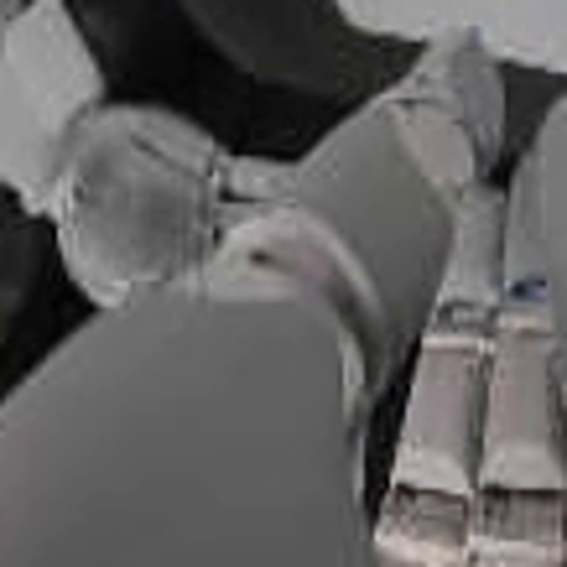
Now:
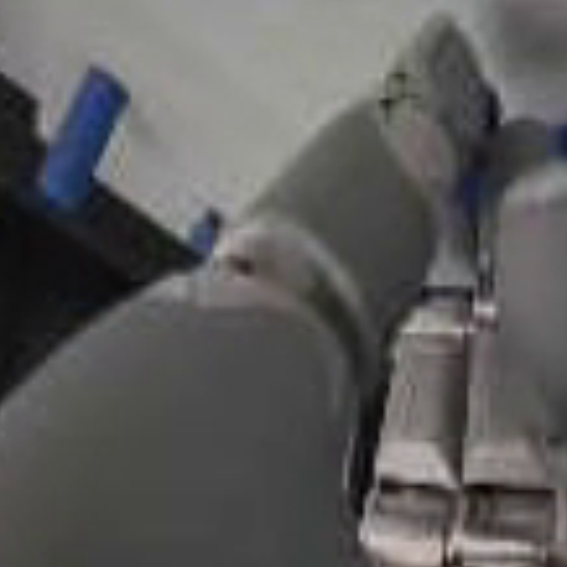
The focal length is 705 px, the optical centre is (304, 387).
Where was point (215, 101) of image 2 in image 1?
out of view
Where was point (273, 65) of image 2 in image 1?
out of view
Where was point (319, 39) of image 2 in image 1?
out of view
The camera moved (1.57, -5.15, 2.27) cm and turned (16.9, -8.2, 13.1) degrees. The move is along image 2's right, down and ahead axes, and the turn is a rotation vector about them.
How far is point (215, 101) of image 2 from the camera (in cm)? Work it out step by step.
Same point in image 1: out of view, so can't triangulate
Depth: about 21.0 cm
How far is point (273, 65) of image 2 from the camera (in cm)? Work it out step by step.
Same point in image 1: out of view, so can't triangulate
Depth: about 18.1 cm
